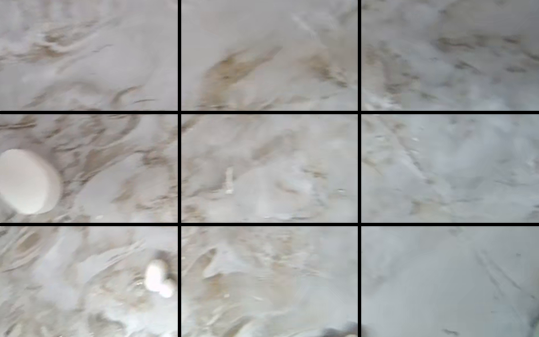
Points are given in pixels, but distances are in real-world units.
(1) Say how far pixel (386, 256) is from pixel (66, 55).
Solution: Estimated: 0.284 m.
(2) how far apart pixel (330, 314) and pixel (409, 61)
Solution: They're about 0.161 m apart.
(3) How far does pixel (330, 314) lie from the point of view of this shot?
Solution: It's roughly 0.269 m from the lens.
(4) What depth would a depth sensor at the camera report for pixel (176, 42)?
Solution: Roughly 0.291 m from the viewpoint.
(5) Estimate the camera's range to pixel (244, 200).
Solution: Depth: 0.279 m.
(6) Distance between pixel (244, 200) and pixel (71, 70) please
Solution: It's about 0.181 m.
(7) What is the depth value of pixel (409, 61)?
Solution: It's about 0.274 m away.
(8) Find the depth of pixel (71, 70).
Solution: I'd say 0.299 m.
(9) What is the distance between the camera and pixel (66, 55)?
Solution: Looks like 0.301 m.
